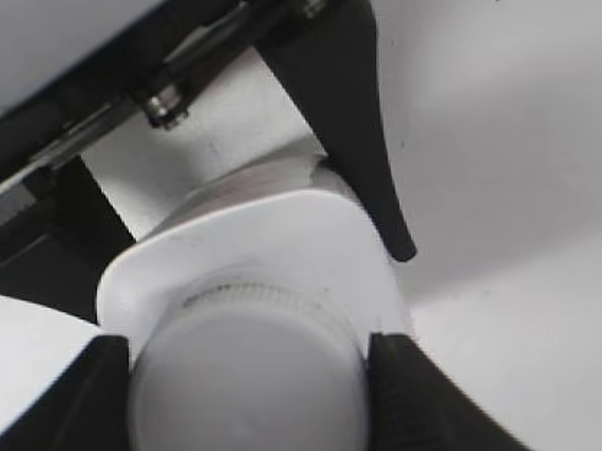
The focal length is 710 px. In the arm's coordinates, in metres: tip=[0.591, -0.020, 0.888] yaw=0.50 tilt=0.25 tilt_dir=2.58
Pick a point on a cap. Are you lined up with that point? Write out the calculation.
Cap: at (248, 428)
Going straight down, the gripper lands at: (251, 389)
Gap right in the picture ≈ 0.002 m
Gap up in the picture ≈ 0.004 m
Picture right, in the arm's axes = (cos(yaw), sin(yaw)) = (cos(0.50), sin(0.50)) = (0.878, 0.479)
Picture up, in the arm's axes = (-sin(yaw), cos(yaw)) = (-0.479, 0.878)
Move = gap right × picture right + gap up × picture up = 0.002 × (0.878, 0.479) + 0.004 × (-0.479, 0.878) = (0.000, 0.004) m
Target = tip + move = (0.591, -0.020) + (0.000, 0.004) = (0.591, -0.016) m
Length of the move = √(0.000² + 0.004²) = 0.004 m
Lined up (within 0.02 m)? 0.004 < 0.02, so yes
